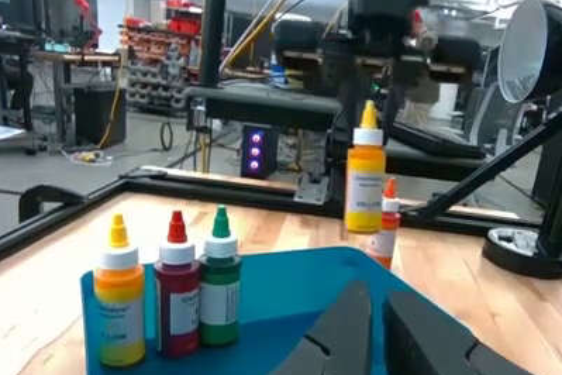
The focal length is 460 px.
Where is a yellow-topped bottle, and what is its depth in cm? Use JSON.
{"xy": [366, 160], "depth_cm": 40.2}
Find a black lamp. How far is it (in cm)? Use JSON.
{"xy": [551, 57], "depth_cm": 59.2}
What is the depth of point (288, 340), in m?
0.432
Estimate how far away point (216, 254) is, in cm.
39.4
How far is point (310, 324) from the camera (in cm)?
46.4
